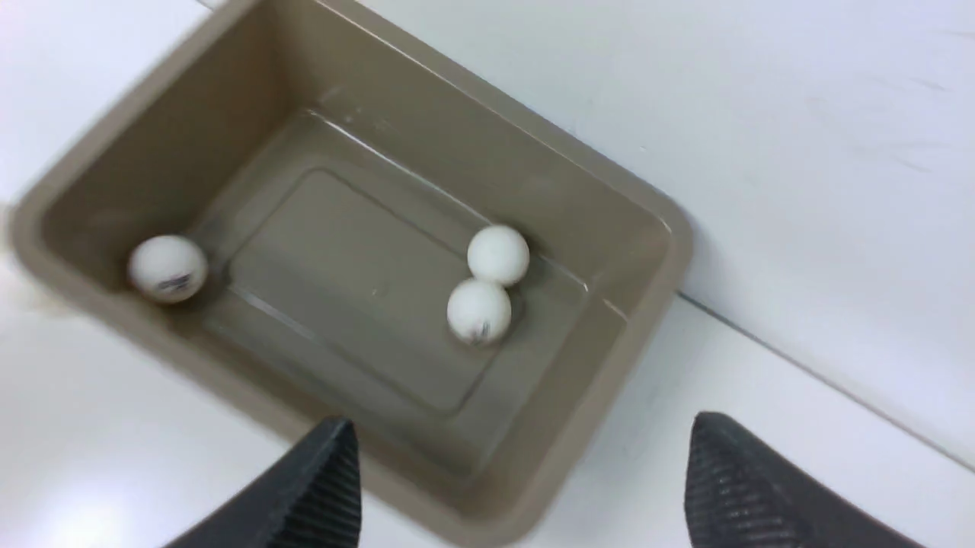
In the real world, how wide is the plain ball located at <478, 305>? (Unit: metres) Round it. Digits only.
0.04

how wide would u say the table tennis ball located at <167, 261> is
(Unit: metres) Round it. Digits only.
0.04

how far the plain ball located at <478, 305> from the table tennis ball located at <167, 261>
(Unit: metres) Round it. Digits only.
0.18

